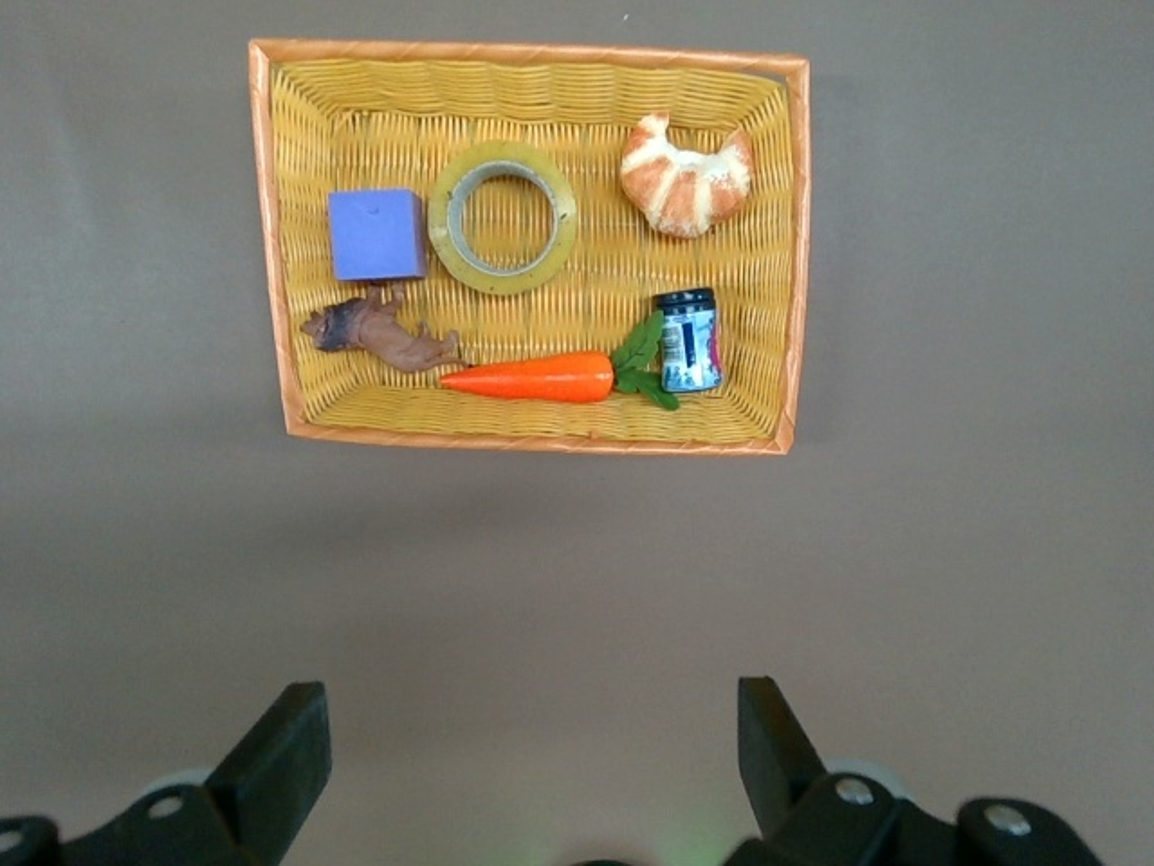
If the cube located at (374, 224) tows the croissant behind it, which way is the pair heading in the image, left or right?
left

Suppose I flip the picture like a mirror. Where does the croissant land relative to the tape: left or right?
left

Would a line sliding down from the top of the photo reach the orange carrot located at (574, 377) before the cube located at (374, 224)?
no

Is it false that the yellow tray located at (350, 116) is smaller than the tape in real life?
yes

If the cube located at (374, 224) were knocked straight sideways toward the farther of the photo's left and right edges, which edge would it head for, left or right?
right

